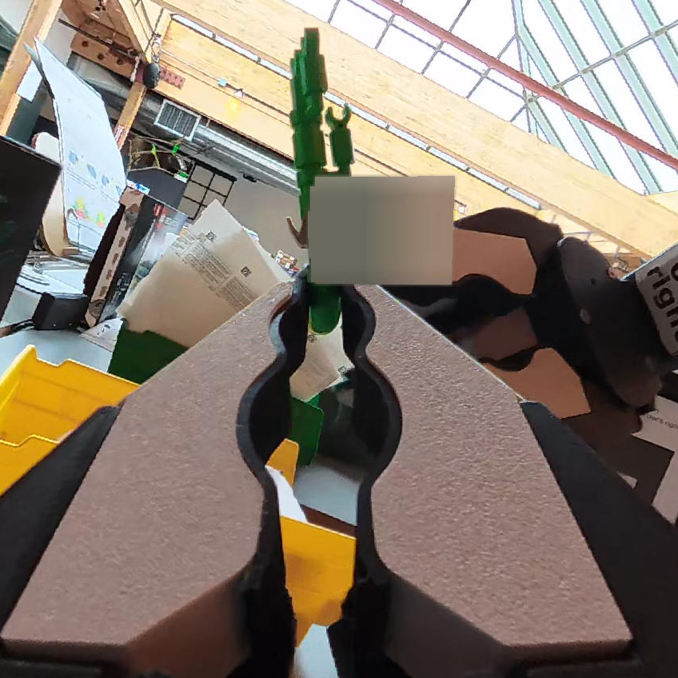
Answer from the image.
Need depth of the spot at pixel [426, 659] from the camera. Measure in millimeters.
70 millimeters.

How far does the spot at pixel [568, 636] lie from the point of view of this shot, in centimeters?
6.5 centimeters.

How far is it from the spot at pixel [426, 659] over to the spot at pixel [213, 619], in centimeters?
2.3 centimeters.

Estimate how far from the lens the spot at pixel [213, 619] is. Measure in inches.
2.7 inches.

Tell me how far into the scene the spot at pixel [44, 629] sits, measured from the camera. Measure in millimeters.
65 millimeters.

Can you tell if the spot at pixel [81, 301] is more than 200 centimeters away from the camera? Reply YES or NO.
NO.

